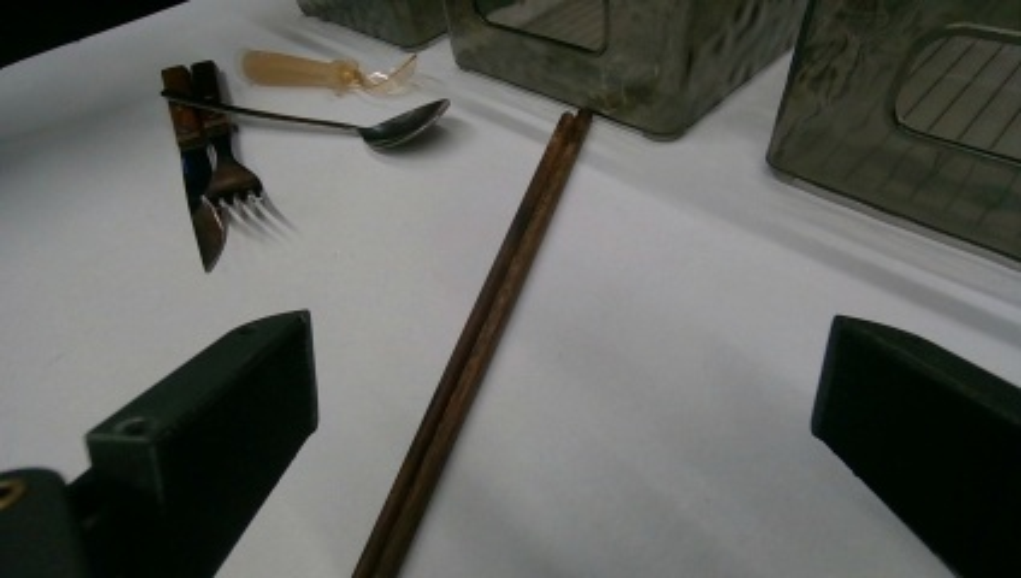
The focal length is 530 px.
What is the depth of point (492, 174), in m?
0.229
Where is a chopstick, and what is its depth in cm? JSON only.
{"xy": [405, 504], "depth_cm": 13.7}
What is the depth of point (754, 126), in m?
0.225
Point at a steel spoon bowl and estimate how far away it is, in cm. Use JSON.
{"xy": [396, 131], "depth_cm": 24.8}
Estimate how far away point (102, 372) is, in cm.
18.6
